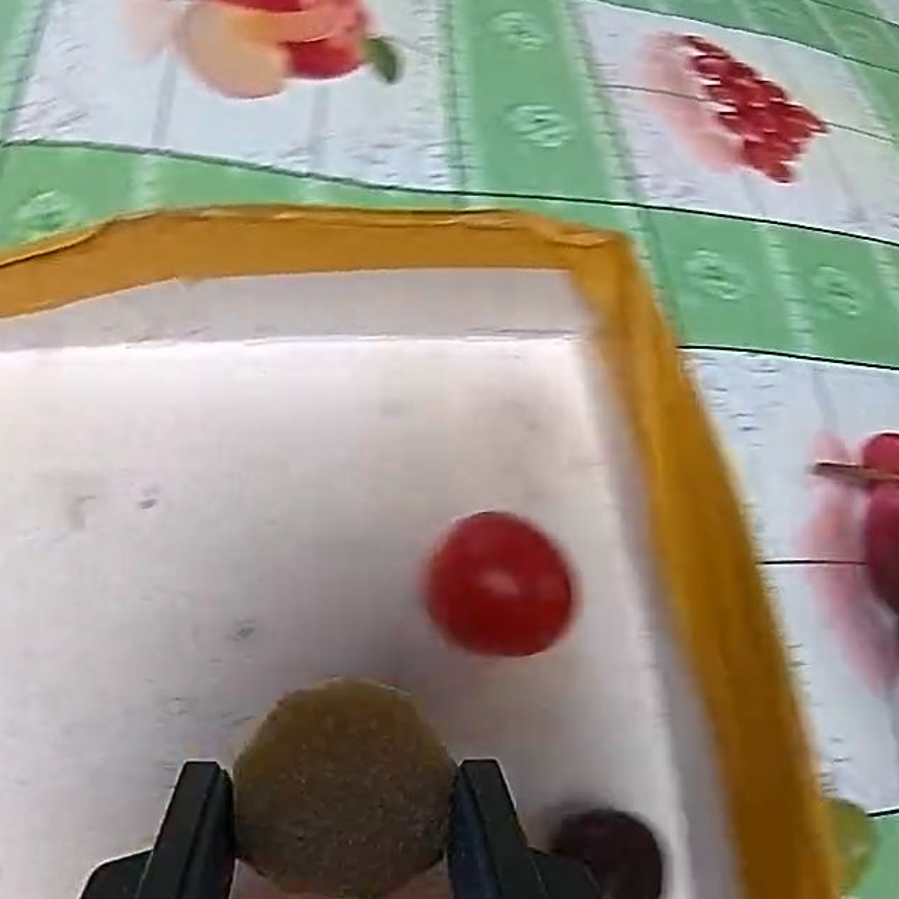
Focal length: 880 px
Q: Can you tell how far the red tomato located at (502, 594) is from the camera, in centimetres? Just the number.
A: 17.3
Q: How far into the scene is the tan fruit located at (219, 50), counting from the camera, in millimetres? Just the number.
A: 245
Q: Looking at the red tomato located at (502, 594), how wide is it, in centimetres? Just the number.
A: 3.1
